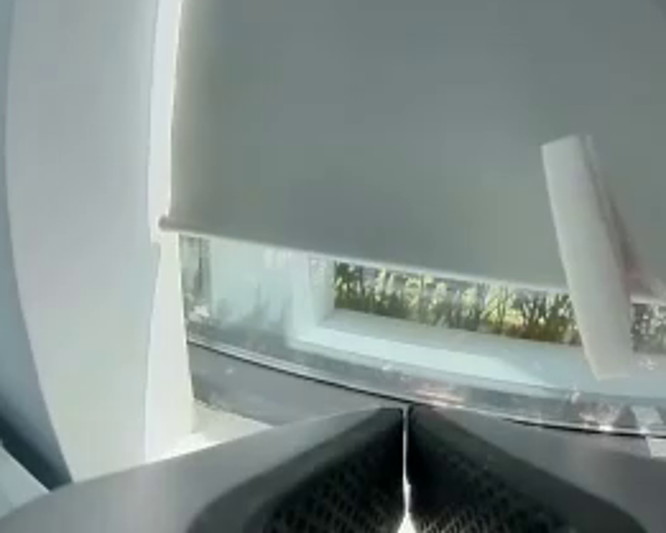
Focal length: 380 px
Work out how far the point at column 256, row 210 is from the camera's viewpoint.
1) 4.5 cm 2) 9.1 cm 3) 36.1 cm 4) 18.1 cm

3

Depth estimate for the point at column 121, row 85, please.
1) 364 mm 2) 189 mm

1

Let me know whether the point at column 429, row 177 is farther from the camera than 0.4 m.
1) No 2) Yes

1

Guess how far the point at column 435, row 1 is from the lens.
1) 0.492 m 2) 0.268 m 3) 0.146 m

2

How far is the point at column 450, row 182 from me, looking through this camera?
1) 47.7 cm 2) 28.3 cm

2

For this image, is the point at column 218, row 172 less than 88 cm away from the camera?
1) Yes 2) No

1

